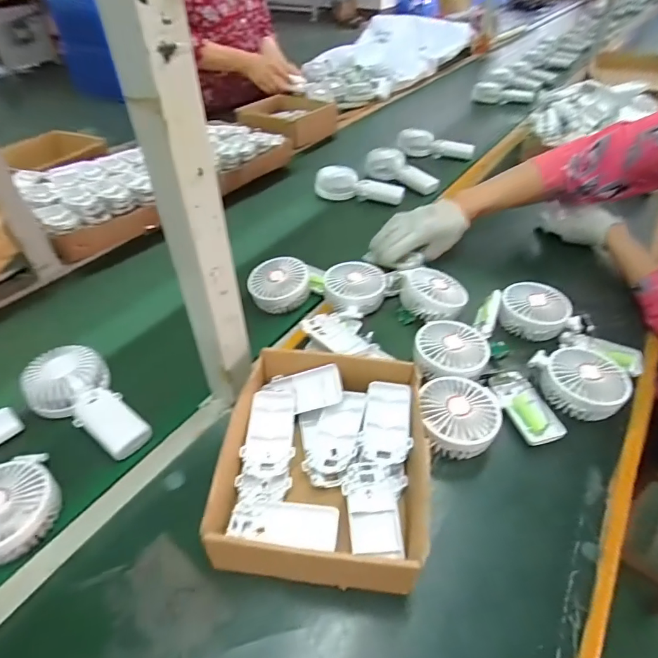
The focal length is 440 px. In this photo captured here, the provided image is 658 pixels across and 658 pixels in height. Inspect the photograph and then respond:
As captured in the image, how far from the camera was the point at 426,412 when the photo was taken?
47.9 centimetres

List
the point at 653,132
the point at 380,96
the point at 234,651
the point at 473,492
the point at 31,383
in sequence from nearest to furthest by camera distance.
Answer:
the point at 234,651
the point at 473,492
the point at 31,383
the point at 653,132
the point at 380,96

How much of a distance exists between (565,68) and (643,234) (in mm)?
1001

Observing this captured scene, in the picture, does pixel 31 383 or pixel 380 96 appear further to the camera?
pixel 380 96

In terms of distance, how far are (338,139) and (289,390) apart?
34.80 inches

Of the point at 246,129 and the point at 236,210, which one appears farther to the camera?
the point at 246,129

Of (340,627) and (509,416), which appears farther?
(509,416)

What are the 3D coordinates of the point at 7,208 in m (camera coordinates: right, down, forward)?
(-0.465, -0.175, 0.640)

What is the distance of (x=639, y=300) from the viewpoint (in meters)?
0.646

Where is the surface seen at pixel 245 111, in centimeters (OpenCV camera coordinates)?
(-21.1, -54.4, 110.9)

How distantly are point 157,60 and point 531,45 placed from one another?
1.920 metres

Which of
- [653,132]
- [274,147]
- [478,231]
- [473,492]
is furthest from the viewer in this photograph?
[274,147]

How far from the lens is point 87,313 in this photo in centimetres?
69.8

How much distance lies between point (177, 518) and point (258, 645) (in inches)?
5.15

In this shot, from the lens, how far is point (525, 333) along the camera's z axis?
60.2 cm

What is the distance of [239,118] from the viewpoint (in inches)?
43.86

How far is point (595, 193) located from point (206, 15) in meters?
1.069

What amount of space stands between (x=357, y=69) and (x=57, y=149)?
953mm

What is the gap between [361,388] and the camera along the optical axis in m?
0.494

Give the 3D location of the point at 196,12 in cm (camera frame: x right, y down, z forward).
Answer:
(-34.2, -81.8, 114.5)

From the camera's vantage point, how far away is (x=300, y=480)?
0.447 m

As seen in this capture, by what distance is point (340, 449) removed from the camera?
0.459m

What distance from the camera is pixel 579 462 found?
0.474 metres
